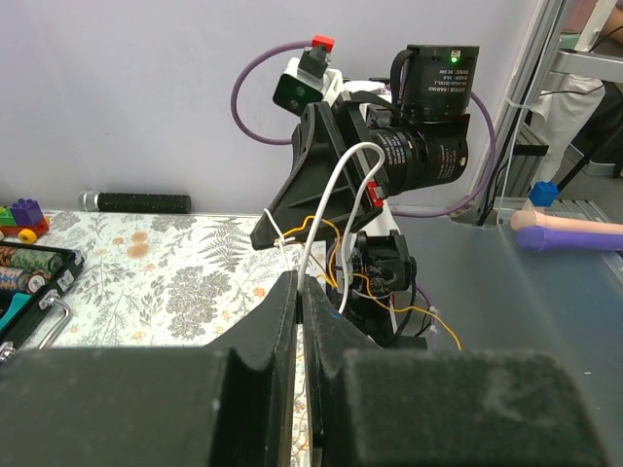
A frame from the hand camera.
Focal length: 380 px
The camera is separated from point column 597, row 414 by 47.9 cm.
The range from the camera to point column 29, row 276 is 59.1 cm.
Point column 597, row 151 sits 151.6 cm from the camera.
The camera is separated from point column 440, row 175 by 33.2 cm.
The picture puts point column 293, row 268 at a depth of 67.1 cm.
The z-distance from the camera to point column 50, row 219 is 76.3 cm.
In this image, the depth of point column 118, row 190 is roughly 80.9 cm.
